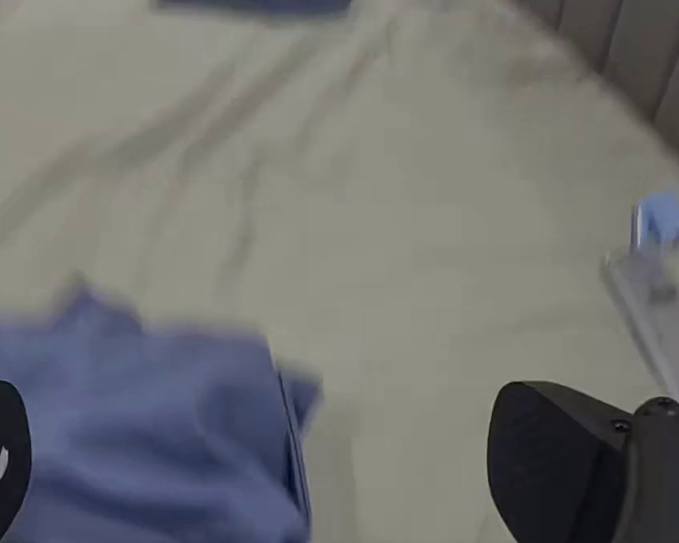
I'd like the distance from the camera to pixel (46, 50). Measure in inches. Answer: 20.1 in
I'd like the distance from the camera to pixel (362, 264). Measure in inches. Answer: 14.1 in
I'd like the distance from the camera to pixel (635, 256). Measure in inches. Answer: 16.5 in
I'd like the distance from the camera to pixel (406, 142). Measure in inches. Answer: 18.8 in
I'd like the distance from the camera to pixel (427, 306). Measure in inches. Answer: 13.5 in
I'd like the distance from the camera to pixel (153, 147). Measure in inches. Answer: 15.9 in
